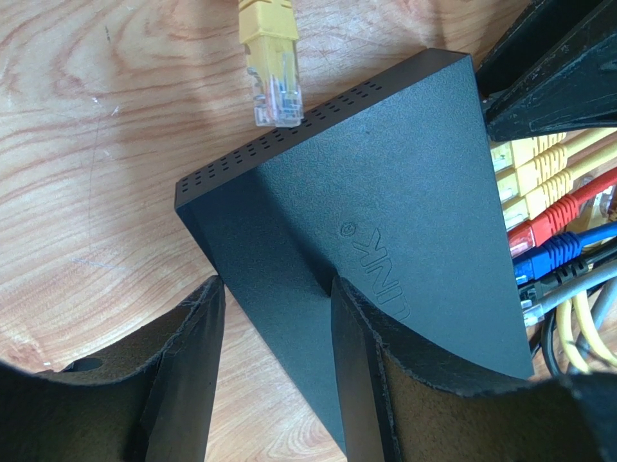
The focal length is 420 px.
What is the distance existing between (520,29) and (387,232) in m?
0.07

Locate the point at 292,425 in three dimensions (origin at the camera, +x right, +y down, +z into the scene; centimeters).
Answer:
(-0.9, 10.3, 22.0)

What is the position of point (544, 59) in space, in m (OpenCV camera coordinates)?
(0.066, -0.049, 0.122)

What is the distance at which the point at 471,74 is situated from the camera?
129mm

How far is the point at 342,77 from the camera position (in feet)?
0.47

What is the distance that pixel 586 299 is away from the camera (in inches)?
8.25

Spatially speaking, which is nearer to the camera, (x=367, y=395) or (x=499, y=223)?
(x=367, y=395)

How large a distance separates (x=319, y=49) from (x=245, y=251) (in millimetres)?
71

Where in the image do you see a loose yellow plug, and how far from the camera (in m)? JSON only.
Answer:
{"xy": [273, 77], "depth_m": 0.106}

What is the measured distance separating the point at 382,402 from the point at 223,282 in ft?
0.26

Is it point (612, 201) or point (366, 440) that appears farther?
point (612, 201)

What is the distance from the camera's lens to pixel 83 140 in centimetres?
13.1

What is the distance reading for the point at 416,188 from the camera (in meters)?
0.14

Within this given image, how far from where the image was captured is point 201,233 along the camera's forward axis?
130mm

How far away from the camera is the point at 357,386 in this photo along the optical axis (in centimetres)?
9.4

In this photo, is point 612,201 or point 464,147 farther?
point 612,201

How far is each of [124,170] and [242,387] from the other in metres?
0.12

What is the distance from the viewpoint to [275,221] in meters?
0.13
